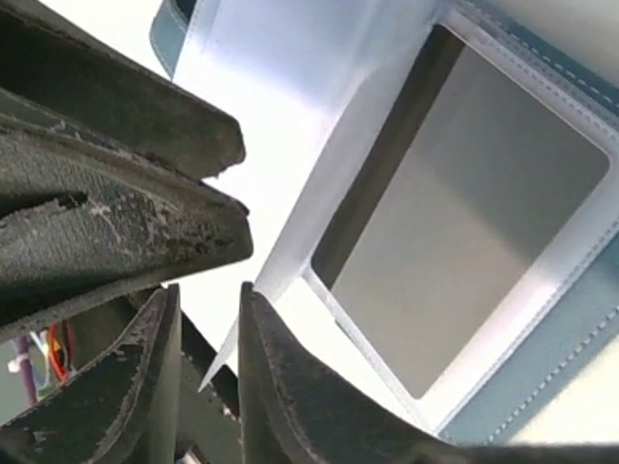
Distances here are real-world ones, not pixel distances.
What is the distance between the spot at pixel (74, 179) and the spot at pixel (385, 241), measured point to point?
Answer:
0.096 meters.
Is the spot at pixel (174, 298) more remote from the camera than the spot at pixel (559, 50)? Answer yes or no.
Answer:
No.
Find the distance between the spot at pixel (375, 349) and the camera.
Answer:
0.211 meters.
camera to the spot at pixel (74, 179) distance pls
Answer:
0.124 meters.
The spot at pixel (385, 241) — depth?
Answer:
0.195 meters.
